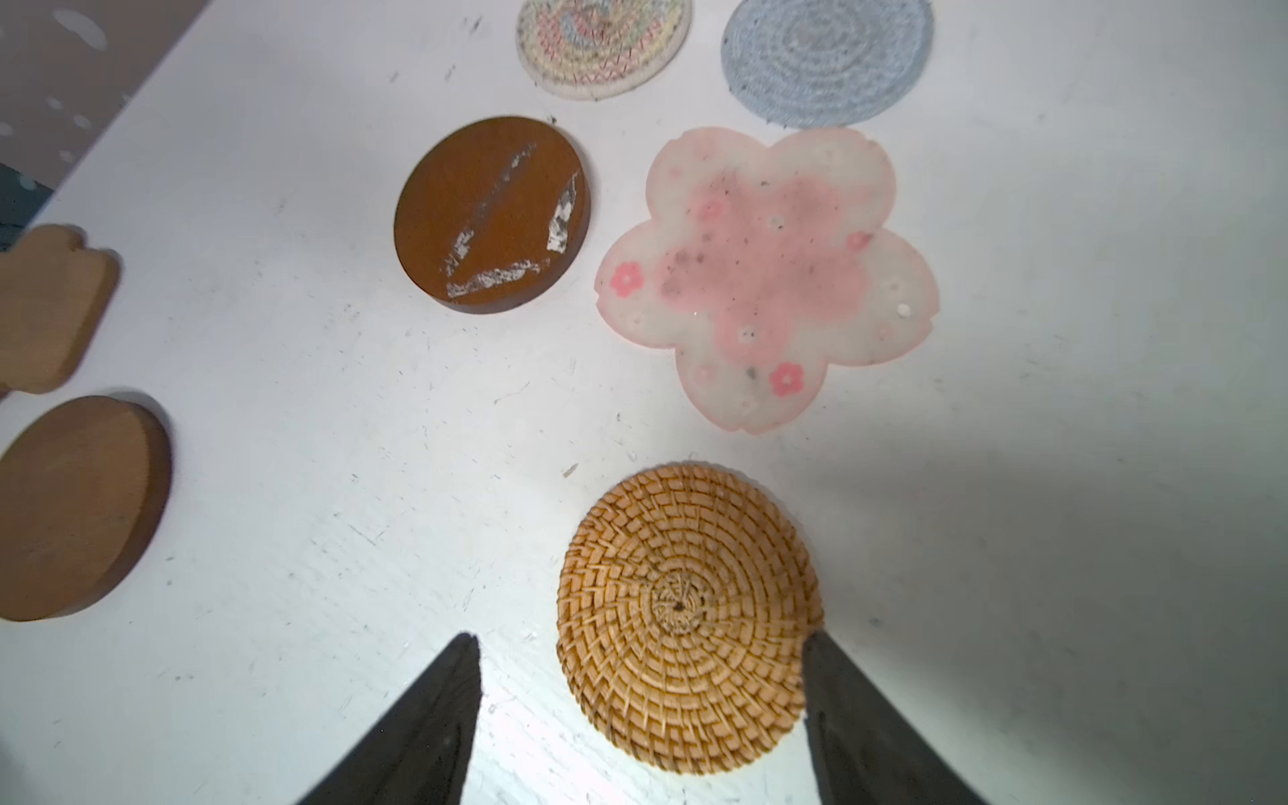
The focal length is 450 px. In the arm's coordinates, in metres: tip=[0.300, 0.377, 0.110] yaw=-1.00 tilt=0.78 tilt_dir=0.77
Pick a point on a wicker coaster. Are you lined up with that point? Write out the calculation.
Wicker coaster: at (691, 608)
Where the gripper would land if it went straight down: (683, 599)
Gap right in the picture ≈ 0.004 m
Gap up in the picture ≈ -0.004 m
Picture right, in the arm's axes = (cos(yaw), sin(yaw)) = (cos(-1.00), sin(-1.00)) = (0.540, -0.841)
Picture up, in the arm's axes = (-sin(yaw), cos(yaw)) = (0.841, 0.540)
Move = gap right × picture right + gap up × picture up = 0.004 × (0.540, -0.841) + (-0.004) × (0.841, 0.540) = (-0.001, -0.006) m
Goal = tip + move = (0.300, 0.377) + (-0.001, -0.006) = (0.299, 0.371) m
Distance to move = √((-0.001)² + (-0.006)²) = 0.006 m
Lined up (within 0.02 m)? 0.006 < 0.02, so yes
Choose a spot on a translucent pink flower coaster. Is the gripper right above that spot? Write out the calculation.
Translucent pink flower coaster: at (762, 278)
Where the gripper would land if it went straight down: (683, 599)
Gap right in the picture ≈ 0.042 m
Gap up in the picture ≈ 0.134 m
Picture right, in the arm's axes = (cos(yaw), sin(yaw)) = (cos(-1.00), sin(-1.00)) = (0.540, -0.841)
Picture up, in the arm's axes = (-sin(yaw), cos(yaw)) = (0.841, 0.540)
Move = gap right × picture right + gap up × picture up = 0.042 × (0.540, -0.841) + 0.134 × (0.841, 0.540) = (0.135, 0.037) m
Goal = tip + move = (0.300, 0.377) + (0.135, 0.037) = (0.435, 0.414) m
Distance to move = √(0.135² + 0.037²) = 0.140 m
Lined up (within 0.02 m)? 0.140 ≥ 0.02, so no
